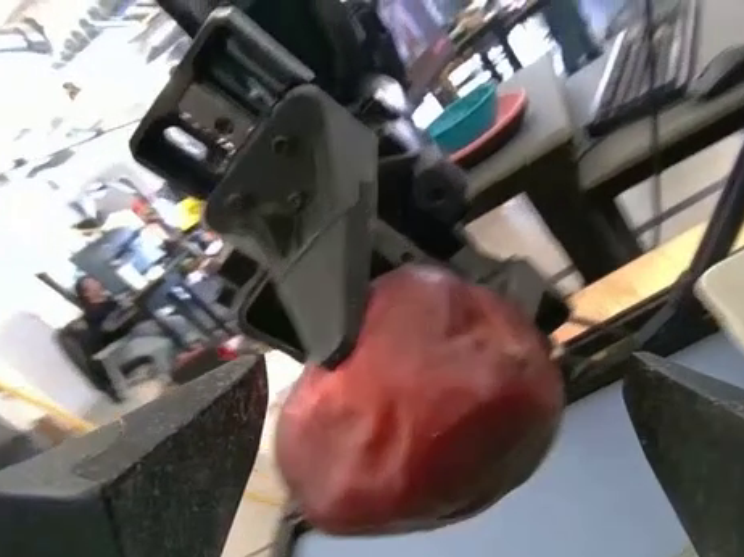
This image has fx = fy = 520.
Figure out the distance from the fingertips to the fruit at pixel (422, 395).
Close to 7 millimetres.
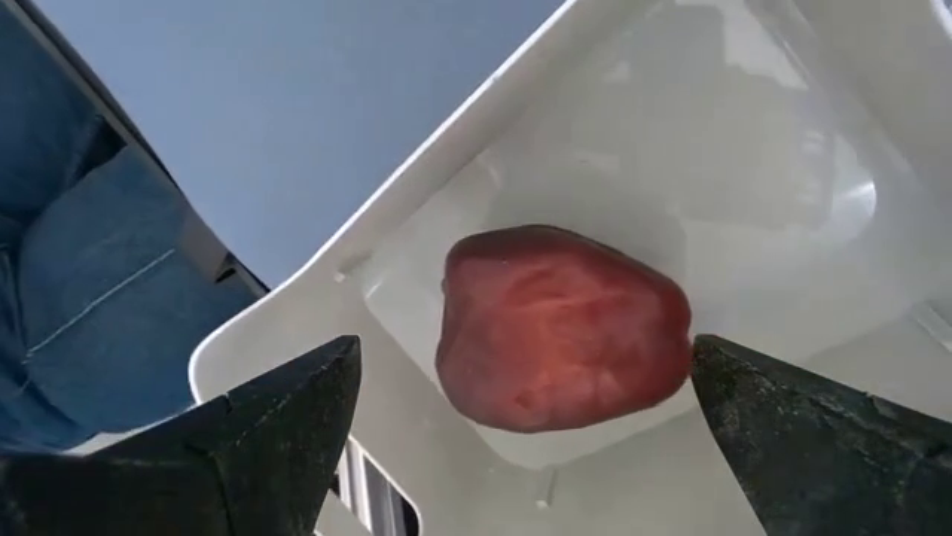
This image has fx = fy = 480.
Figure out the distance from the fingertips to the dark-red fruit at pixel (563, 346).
Close to 17 millimetres.
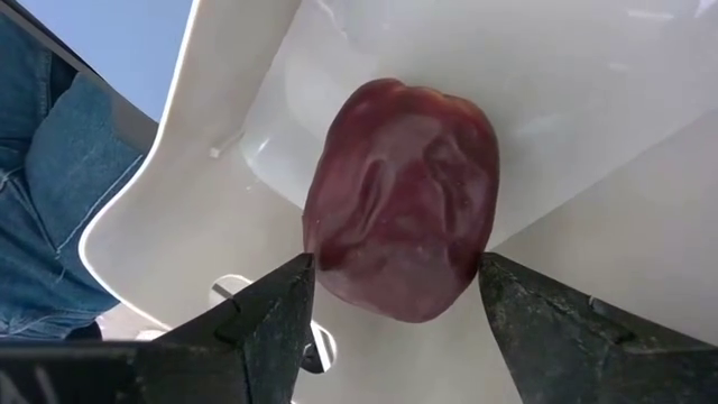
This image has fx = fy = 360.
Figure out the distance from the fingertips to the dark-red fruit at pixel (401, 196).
Close to 21 millimetres.
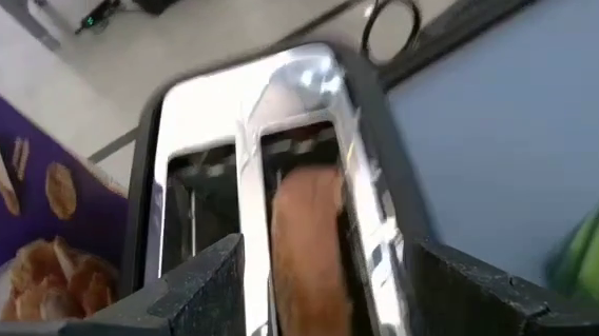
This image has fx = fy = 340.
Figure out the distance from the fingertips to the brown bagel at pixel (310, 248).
Close to 9 millimetres.
